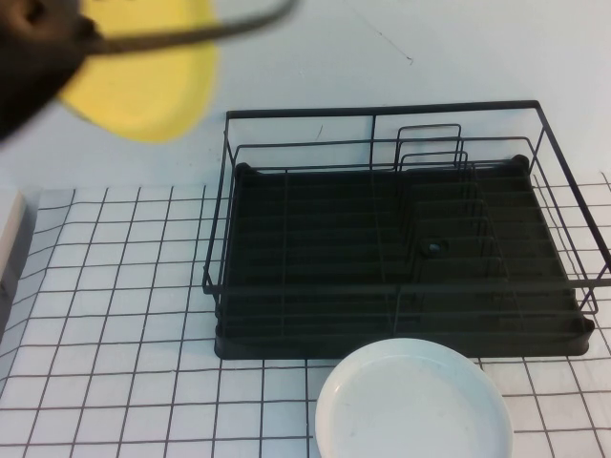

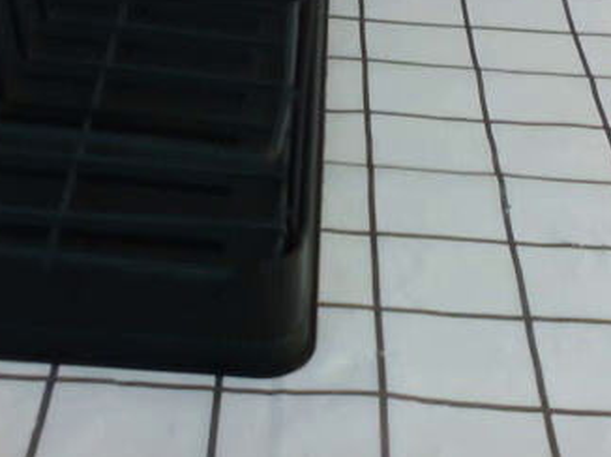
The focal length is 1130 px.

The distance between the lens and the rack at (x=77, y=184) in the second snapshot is 41.0 cm.
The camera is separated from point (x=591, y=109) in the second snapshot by 51.5 cm.
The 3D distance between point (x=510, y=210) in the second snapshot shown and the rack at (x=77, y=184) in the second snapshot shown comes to 16.8 cm.
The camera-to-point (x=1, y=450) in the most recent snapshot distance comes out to 33.8 cm.
